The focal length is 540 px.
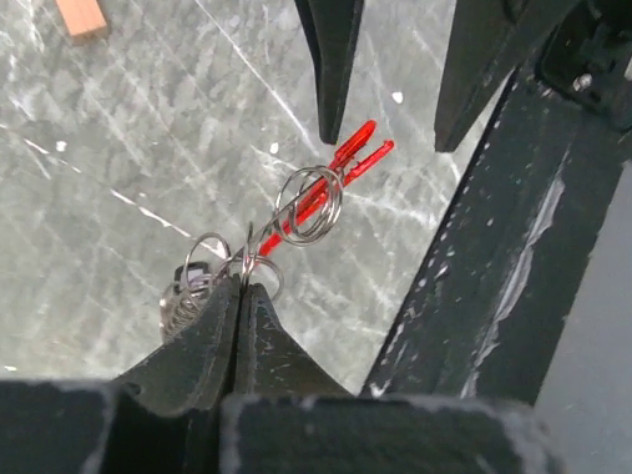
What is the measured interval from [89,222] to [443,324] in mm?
254

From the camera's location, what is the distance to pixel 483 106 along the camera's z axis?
0.181m

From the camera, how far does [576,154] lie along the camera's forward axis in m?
0.447

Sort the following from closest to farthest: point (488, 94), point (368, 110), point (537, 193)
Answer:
point (488, 94) < point (368, 110) < point (537, 193)

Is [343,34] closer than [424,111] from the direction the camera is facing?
Yes

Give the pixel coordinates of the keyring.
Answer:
(308, 195)

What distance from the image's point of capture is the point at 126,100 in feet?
1.160

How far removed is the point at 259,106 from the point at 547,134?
0.234 meters

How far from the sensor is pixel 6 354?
31.1 cm

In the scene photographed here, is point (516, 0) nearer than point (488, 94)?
Yes

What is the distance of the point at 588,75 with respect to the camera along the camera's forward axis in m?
0.447

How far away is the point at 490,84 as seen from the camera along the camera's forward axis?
17.2 centimetres

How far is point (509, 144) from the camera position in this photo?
1.425ft

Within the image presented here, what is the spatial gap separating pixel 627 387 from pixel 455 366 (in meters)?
0.144

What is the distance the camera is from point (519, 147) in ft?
1.430

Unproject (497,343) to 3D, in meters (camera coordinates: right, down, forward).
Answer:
(0.130, 0.076, 0.400)

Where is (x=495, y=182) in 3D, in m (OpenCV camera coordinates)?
(0.136, -0.042, 0.426)

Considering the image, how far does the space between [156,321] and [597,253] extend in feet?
1.111
